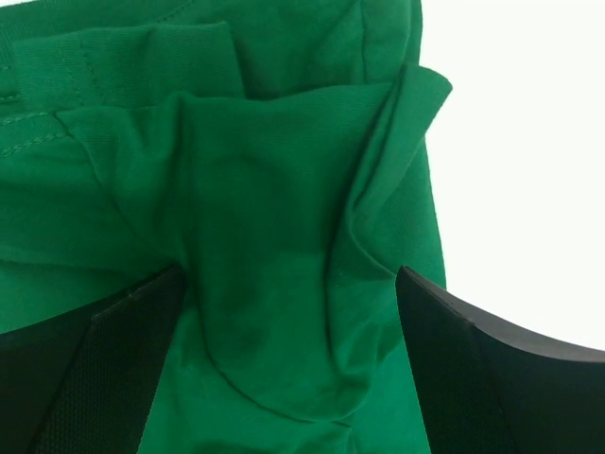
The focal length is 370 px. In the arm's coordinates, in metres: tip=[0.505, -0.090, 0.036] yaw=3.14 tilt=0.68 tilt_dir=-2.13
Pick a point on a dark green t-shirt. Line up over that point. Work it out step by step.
Dark green t-shirt: pixel (236, 141)
Spot straight below the gripper: (283, 267)
Offset right in the image ~ -0.016 m
Offset up in the image ~ 0.051 m
Image right, in the arm's axes = (cos(yaw), sin(yaw)) = (cos(3.14), sin(3.14)) = (-1.000, 0.002)
Image up, in the arm's axes = (-sin(yaw), cos(yaw)) = (-0.002, -1.000)
Move = offset right * image right + offset up * image up = -0.016 * (-1.000, 0.002) + 0.051 * (-0.002, -1.000) = (0.016, -0.051) m
Target = tip + move = (0.505, -0.090) + (0.016, -0.051) = (0.521, -0.141) m
Length of the move = sqrt(0.016**2 + (-0.051)**2) = 0.053 m
Lined up before the move (within 0.02 m)? 0.053 >= 0.02, so no
